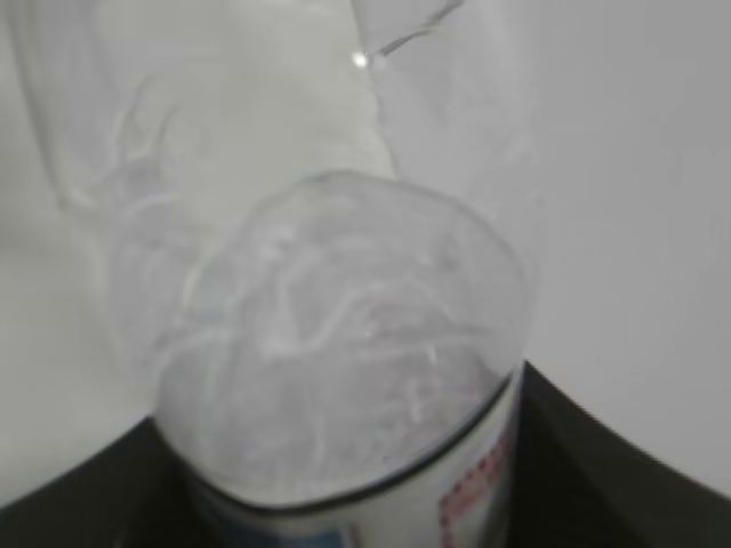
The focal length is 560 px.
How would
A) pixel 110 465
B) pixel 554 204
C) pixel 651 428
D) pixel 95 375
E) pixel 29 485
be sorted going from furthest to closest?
pixel 554 204 > pixel 651 428 > pixel 95 375 > pixel 29 485 > pixel 110 465

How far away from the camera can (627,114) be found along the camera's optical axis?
367 millimetres

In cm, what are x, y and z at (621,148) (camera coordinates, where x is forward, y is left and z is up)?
(36.6, -16.4, 6.8)

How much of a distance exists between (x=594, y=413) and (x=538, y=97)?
8.63 inches

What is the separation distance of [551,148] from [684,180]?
0.286 ft

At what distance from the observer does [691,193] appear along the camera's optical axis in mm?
338

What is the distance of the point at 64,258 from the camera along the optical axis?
21.7 cm

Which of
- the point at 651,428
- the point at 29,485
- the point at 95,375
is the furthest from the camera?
the point at 651,428

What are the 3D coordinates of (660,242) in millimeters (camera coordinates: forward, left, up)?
(345, -179, 7)

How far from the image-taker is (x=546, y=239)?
1.265 ft

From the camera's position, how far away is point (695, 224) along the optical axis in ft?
1.101

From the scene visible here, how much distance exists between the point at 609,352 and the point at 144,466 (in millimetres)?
333

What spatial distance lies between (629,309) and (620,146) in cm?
10.6

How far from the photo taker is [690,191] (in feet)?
1.112

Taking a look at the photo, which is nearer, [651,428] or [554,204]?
[651,428]

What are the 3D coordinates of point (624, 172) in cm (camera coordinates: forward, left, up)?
(36.3, -16.5, 5.2)

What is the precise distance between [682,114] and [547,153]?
83mm

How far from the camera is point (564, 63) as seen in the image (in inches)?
15.62

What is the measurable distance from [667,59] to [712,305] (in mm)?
155

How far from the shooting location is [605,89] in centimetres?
37.7

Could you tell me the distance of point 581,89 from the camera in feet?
1.268

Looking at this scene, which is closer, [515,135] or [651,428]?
[651,428]
